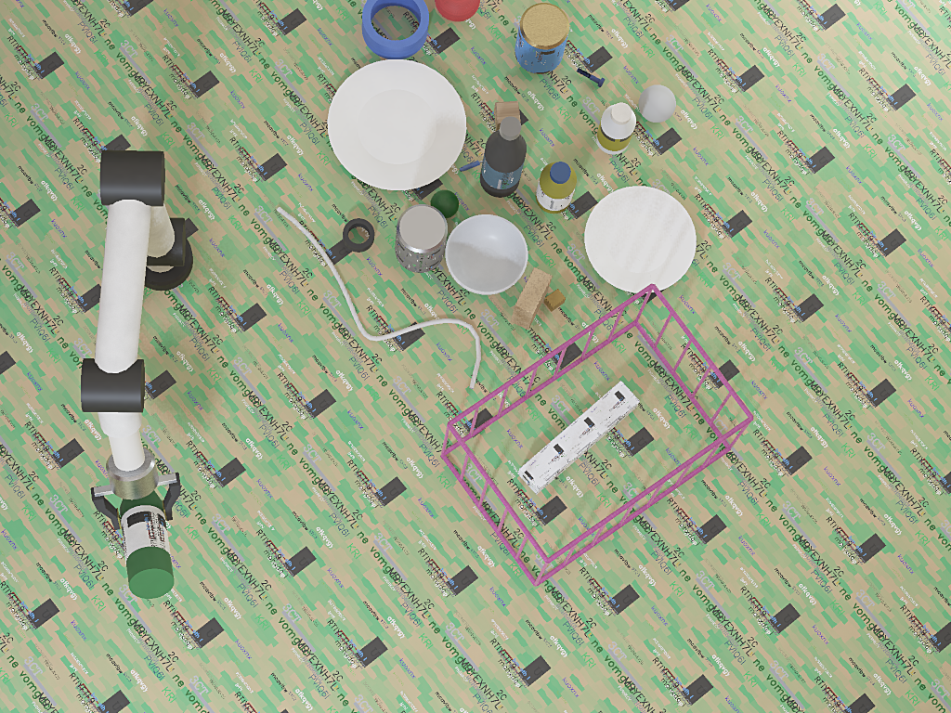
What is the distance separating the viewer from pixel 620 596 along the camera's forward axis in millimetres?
3527

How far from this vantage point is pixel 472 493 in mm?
3544

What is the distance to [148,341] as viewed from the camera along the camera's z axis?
3.581 m

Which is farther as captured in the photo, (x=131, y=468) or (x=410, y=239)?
(x=410, y=239)

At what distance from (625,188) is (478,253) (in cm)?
24.1

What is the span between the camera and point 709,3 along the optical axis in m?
3.765

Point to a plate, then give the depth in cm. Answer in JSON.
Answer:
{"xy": [397, 124], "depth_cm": 368.2}

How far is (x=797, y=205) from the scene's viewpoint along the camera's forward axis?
3691mm

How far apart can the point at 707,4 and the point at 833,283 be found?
18.87 inches

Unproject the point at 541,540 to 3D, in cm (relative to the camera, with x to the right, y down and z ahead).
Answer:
(9.6, 26.7, 354.1)

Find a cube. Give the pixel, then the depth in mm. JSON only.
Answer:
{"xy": [505, 110], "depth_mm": 3665}

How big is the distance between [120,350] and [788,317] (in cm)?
106.4

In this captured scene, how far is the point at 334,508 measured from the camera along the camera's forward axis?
3535mm

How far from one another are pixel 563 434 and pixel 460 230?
342mm

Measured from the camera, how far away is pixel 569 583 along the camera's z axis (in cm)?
352.8

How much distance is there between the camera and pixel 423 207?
11.617 feet

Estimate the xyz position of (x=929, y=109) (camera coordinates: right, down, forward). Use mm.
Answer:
(694, -378, 3742)

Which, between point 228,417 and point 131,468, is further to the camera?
point 228,417
